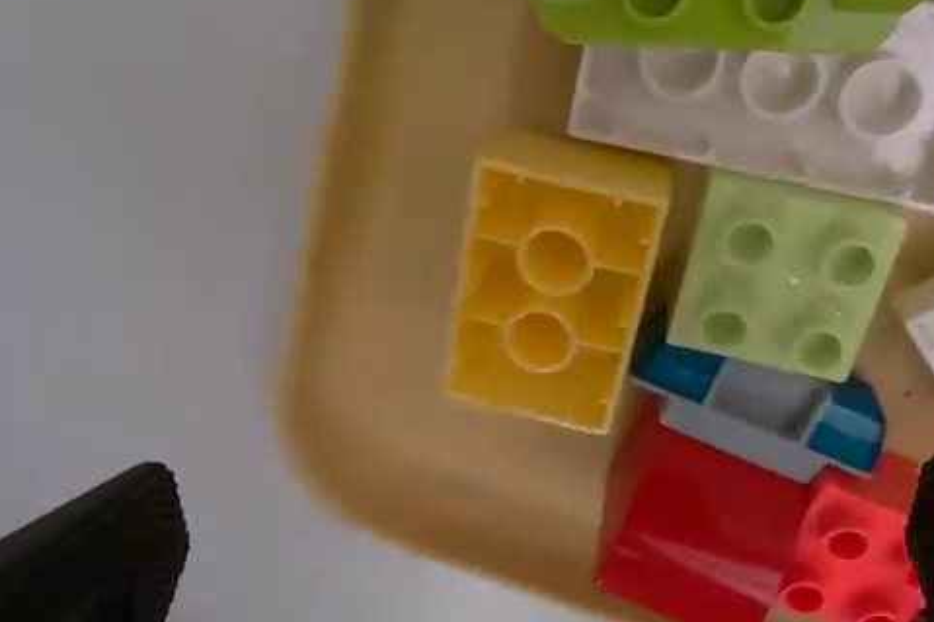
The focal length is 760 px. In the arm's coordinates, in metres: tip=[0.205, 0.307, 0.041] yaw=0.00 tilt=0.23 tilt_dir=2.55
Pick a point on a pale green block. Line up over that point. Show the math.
Pale green block: pixel (790, 273)
Spot straight below the gripper: (600, 325)
Gap right in the picture ≈ 0.034 m
Gap up in the picture ≈ 0.011 m
Picture right, in the arm's axes = (cos(yaw), sin(yaw)) = (cos(0.00), sin(0.00)) = (1.000, 0.000)
Picture up, in the arm's axes = (-sin(yaw), cos(yaw)) = (0.000, 1.000)
Move = gap right × picture right + gap up × picture up = 0.034 × (1.000, 0.000) + 0.011 × (0.000, 1.000) = (0.034, 0.011) m
Goal = tip + move = (0.205, 0.307) + (0.034, 0.011) = (0.239, 0.318) m
Length of the move = √(0.034² + 0.011²) = 0.036 m
Lined up to begin with (within 0.02 m)? 0.036 ≥ 0.02, so no
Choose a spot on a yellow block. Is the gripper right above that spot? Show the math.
Yellow block: pixel (558, 281)
Spot straight below the gripper: (600, 325)
Gap right in the picture ≈ -0.007 m
Gap up in the picture ≈ 0.009 m
Picture right, in the arm's axes = (cos(yaw), sin(yaw)) = (cos(0.00), sin(0.00)) = (1.000, 0.000)
Picture up, in the arm's axes = (-sin(yaw), cos(yaw)) = (0.000, 1.000)
Move = gap right × picture right + gap up × picture up = -0.007 × (1.000, 0.000) + 0.009 × (0.000, 1.000) = (-0.007, 0.009) m
Goal = tip + move = (0.205, 0.307) + (-0.007, 0.009) = (0.198, 0.316) m
Length of the move = √((-0.007)² + 0.009²) = 0.011 m
Lined up (within 0.02 m)? 0.011 < 0.02, so yes
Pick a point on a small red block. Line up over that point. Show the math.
Small red block: pixel (855, 554)
Spot straight below the gripper: (600, 325)
Gap right in the picture ≈ 0.053 m
Gap up in the picture ≈ -0.051 m
Picture right, in the arm's axes = (cos(yaw), sin(yaw)) = (cos(0.00), sin(0.00)) = (1.000, 0.000)
Picture up, in the arm's axes = (-sin(yaw), cos(yaw)) = (0.000, 1.000)
Move = gap right × picture right + gap up × picture up = 0.053 × (1.000, 0.000) + (-0.051) × (0.000, 1.000) = (0.053, -0.051) m
Goal = tip + move = (0.205, 0.307) + (0.053, -0.051) = (0.258, 0.256) m
Length of the move = √(0.053² + (-0.051)²) = 0.074 m
Lined up to begin with (within 0.02 m)? 0.074 ≥ 0.02, so no
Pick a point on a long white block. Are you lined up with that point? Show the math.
Long white block: pixel (794, 104)
Spot straight below the gripper: (600, 325)
Gap right in the picture ≈ 0.032 m
Gap up in the picture ≈ 0.040 m
Picture right, in the arm's axes = (cos(yaw), sin(yaw)) = (cos(0.00), sin(0.00)) = (1.000, 0.000)
Picture up, in the arm's axes = (-sin(yaw), cos(yaw)) = (0.000, 1.000)
Move = gap right × picture right + gap up × picture up = 0.032 × (1.000, 0.000) + 0.040 × (0.000, 1.000) = (0.032, 0.040) m
Goal = tip + move = (0.205, 0.307) + (0.032, 0.040) = (0.237, 0.347) m
Length of the move = √(0.032² + 0.040²) = 0.051 m
Lined up (within 0.02 m)? 0.051 ≥ 0.02, so no
